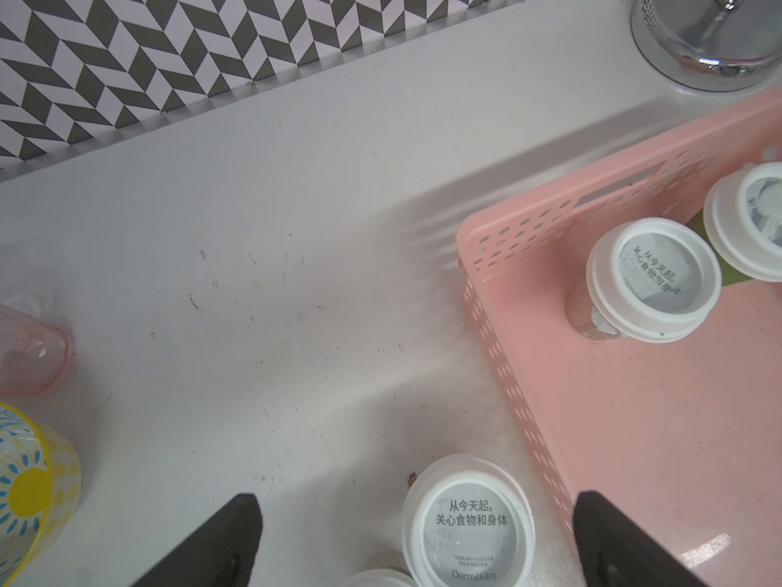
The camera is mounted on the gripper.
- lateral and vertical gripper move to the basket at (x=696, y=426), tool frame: 9 inches right, then 4 inches down.
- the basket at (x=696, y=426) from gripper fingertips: 11 inches.
